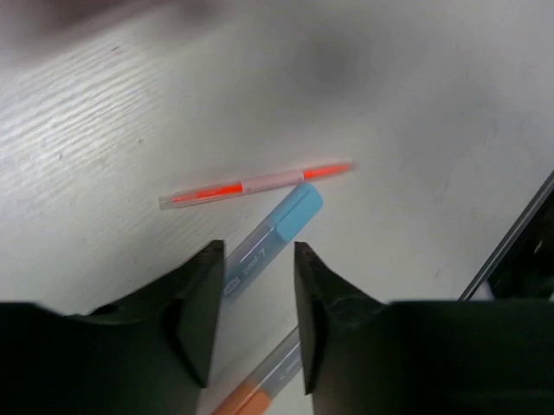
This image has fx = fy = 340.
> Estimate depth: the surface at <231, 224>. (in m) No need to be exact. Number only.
0.23
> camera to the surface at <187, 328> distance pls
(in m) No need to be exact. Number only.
0.09
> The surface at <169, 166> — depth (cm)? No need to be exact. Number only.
21
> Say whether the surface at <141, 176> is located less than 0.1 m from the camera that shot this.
nope
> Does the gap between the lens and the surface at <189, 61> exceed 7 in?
yep
